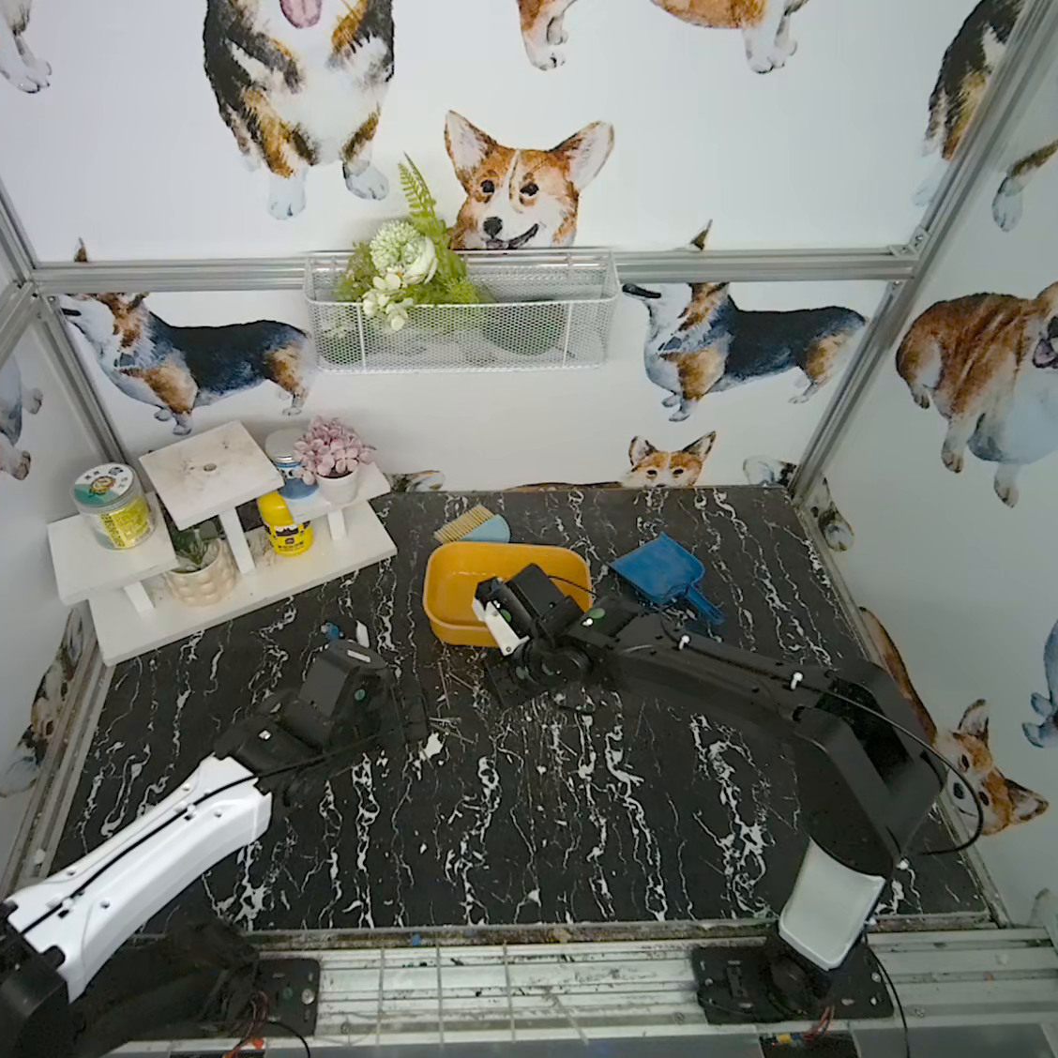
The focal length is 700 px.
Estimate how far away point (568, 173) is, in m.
0.874
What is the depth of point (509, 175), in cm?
87.6
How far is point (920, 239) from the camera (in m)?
0.921
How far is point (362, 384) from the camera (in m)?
1.113
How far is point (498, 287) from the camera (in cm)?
93.9
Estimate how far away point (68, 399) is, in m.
1.059
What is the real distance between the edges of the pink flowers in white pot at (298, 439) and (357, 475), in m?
0.095
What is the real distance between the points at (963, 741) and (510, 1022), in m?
0.684
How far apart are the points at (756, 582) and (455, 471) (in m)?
0.535
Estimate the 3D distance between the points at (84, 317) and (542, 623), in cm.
79.5
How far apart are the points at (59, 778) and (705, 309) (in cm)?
111.8
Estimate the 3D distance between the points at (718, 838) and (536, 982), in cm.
28.3
